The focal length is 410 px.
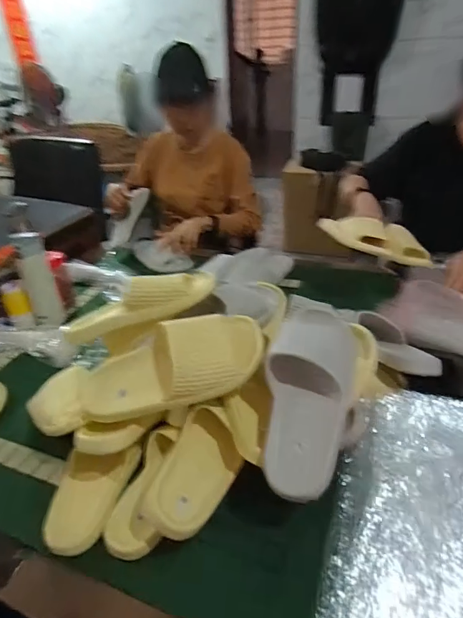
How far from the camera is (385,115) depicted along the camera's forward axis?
2091 millimetres

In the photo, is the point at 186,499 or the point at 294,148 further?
the point at 294,148

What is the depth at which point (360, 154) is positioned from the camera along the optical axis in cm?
224.3

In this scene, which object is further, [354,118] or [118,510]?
[354,118]

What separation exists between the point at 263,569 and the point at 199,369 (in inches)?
9.90

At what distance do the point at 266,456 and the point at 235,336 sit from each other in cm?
15.7

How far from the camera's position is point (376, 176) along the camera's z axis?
1.18 meters

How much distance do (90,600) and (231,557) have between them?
6.63 inches

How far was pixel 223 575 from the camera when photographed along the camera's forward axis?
506mm

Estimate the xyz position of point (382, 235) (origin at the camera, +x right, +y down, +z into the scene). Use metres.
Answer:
(0.333, -0.161, 0.906)

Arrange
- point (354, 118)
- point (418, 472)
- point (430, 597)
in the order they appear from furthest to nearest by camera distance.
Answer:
point (354, 118)
point (418, 472)
point (430, 597)

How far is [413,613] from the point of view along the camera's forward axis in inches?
16.83

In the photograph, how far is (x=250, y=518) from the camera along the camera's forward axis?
1.735ft

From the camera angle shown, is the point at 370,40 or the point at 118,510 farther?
the point at 370,40

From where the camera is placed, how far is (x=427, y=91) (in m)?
1.92

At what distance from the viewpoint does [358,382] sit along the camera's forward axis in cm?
58.1

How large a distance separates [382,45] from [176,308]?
203.4 cm

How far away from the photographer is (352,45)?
6.704 ft

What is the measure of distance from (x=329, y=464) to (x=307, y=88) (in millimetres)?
2238

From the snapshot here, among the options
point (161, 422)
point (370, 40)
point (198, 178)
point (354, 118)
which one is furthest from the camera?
point (354, 118)

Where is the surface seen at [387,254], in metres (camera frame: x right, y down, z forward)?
(0.338, -0.118, 0.891)

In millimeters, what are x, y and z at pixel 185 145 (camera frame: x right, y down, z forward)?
(-137, -487, 1227)

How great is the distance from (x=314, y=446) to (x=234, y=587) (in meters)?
0.20
